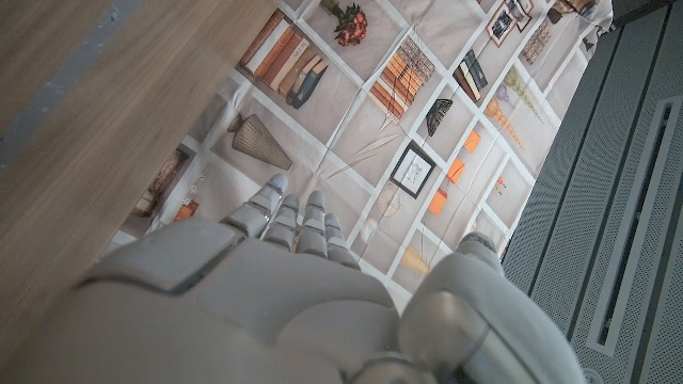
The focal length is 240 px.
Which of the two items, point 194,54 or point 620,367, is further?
point 620,367

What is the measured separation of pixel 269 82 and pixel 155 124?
24.3 cm

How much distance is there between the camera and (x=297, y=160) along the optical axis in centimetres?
51.9

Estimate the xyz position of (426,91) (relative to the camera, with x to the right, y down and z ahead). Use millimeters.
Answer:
(210, -263, 619)

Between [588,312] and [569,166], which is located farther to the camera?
[569,166]

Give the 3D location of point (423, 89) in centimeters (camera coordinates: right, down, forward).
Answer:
(20.0, -26.7, 61.6)

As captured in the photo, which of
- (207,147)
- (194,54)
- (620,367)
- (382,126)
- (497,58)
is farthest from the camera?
(620,367)

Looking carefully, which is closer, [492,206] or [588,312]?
[492,206]

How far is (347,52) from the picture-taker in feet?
1.786

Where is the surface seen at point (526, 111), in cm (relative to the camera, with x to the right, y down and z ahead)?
(56.6, -25.7, 74.3)

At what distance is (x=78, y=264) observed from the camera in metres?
0.331

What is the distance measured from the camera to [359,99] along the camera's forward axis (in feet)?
1.836

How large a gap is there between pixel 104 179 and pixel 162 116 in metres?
0.098

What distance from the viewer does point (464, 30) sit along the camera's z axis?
64.9 centimetres

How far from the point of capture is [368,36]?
0.559 meters

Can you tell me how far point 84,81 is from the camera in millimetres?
186

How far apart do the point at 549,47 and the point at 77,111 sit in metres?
1.113

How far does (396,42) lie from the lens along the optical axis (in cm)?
58.3

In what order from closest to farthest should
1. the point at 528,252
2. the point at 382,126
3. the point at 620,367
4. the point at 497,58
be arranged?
the point at 382,126
the point at 497,58
the point at 620,367
the point at 528,252

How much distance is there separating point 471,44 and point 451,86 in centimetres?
13.1

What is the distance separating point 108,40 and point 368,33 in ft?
1.668

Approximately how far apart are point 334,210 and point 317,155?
12.4 cm

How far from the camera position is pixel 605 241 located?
3.608ft
